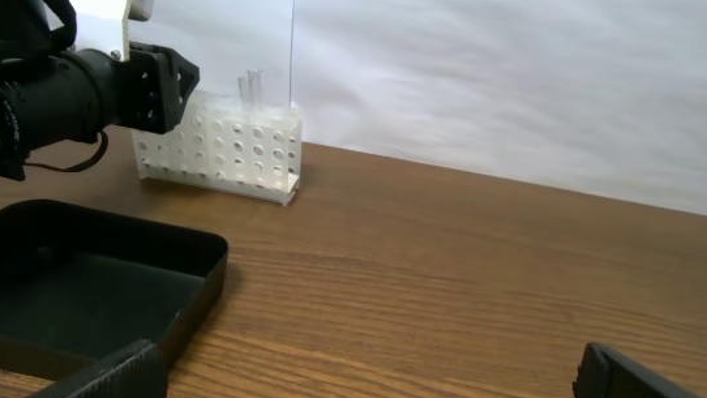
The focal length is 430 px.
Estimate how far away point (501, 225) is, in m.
0.515
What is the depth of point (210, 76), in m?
0.603
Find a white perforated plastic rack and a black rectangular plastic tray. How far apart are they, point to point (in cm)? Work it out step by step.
White perforated plastic rack: pixel (231, 152), depth: about 46.5 cm
Black rectangular plastic tray: pixel (82, 279), depth: about 34.7 cm
Gap in the image plane: about 15.3 cm
Depth gap = 46.5 - 34.7 = 11.8 cm
Total distance = sqrt(gap in the image plane^2 + depth gap^2) = sqrt(15.3^2 + 11.8^2) = 19.3 cm
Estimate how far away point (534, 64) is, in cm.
54.4
